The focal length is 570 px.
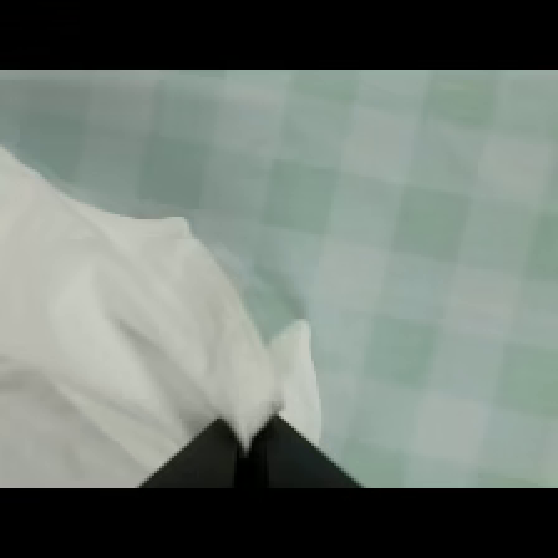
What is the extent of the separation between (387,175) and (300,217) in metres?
0.056

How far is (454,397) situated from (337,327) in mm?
81

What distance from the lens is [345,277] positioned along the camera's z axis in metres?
0.341

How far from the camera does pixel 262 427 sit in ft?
0.565

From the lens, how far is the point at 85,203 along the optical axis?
1.151 ft

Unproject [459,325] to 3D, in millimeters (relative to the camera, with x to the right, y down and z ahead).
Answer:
(128, 9, 337)

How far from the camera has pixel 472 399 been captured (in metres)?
0.339

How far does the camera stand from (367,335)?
1.121 ft

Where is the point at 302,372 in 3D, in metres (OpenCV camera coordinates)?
(0.037, 0.038, 0.345)

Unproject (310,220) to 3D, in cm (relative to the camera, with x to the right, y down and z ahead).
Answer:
(4.1, -5.4, 34.1)

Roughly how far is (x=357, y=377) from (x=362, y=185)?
0.376 feet

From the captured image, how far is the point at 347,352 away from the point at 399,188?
0.102 metres

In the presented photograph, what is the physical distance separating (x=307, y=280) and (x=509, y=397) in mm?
137

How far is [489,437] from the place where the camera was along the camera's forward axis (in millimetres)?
341

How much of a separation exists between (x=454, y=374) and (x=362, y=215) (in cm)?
10.9

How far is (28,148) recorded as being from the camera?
13.93 inches

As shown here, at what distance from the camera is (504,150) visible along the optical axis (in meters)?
0.331

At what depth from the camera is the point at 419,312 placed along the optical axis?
33.8 centimetres
